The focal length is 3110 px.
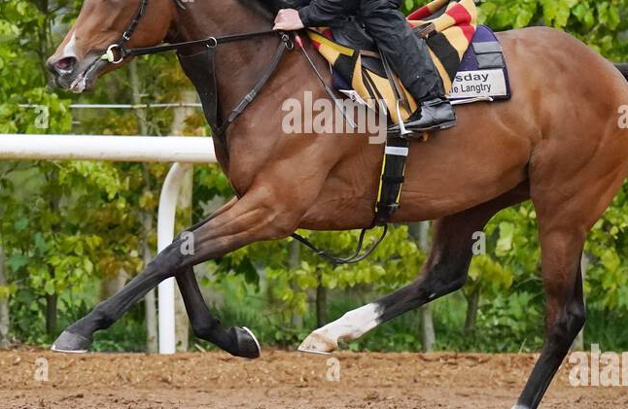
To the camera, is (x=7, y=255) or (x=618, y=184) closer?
(x=618, y=184)

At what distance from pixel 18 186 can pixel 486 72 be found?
5.66 meters

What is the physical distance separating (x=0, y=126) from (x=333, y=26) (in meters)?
4.83

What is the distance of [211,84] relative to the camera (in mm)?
13138

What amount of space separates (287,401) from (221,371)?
3.69ft

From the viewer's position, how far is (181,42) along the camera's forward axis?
43.5ft

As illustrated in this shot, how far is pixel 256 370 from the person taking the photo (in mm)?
16218

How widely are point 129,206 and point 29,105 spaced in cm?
85

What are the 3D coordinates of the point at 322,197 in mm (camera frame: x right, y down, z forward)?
(35, -29, 13227)

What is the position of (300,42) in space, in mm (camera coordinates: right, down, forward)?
(-56, -693, 13258)

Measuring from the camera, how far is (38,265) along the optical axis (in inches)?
707

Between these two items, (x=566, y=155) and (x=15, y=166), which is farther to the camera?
(x=15, y=166)

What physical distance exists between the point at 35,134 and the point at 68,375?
174cm

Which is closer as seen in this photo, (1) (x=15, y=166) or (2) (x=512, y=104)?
(2) (x=512, y=104)

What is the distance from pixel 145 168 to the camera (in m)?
18.0

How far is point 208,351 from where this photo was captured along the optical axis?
17673 mm

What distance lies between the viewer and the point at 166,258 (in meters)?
12.5

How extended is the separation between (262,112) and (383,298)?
62.1 inches

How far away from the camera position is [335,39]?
13202 mm

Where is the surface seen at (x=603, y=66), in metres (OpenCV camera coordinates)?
(1.32, -0.63, 14.21)

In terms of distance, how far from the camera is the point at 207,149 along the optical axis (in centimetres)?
1619
